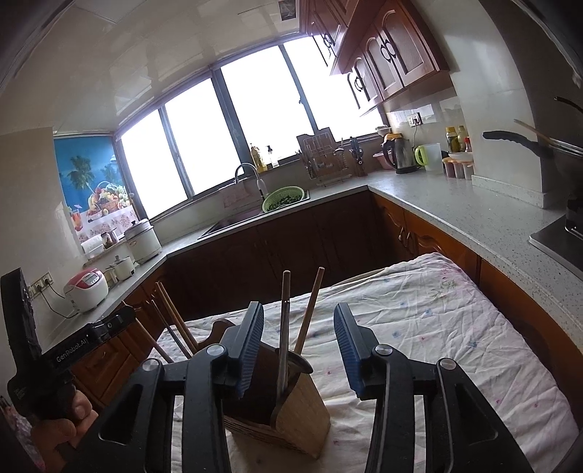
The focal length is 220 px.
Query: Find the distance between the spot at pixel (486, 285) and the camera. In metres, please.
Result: 0.36 m from the camera.
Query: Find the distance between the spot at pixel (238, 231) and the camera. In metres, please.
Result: 1.33 m from the camera.
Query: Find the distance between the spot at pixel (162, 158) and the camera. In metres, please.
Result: 1.85 m from the camera.
